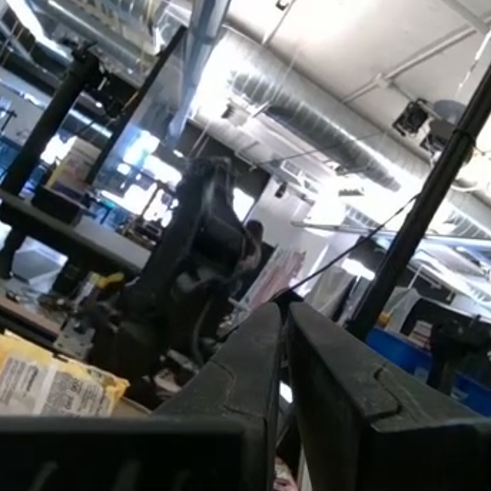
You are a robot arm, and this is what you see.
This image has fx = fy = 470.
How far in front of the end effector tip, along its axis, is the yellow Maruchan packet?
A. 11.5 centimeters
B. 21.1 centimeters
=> B.
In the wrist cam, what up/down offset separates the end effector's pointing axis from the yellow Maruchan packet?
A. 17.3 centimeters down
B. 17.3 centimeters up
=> A.
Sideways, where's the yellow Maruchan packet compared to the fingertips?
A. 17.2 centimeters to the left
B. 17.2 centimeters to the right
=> A.
